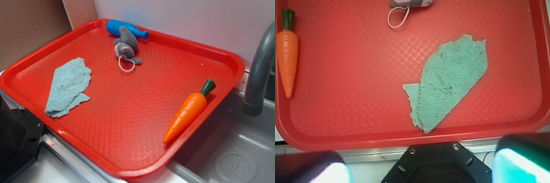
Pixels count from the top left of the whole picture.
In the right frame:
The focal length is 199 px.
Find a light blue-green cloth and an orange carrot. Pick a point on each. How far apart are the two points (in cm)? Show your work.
Light blue-green cloth: pixel (447, 82), depth ≈ 28.2 cm
Orange carrot: pixel (287, 55), depth ≈ 27.6 cm
Difference in the image plane ≈ 23.5 cm
Depth difference = 28.2 − 27.6 = 0.6 cm
Total distance = √(difference in the image plane² + depth difference²) = √(23.5² + 0.6²) = 23.5 cm
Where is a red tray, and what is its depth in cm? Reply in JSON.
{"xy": [361, 121], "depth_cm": 28.6}
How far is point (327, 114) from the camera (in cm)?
28.6
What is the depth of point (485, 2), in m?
0.299
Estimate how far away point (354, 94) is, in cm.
28.8
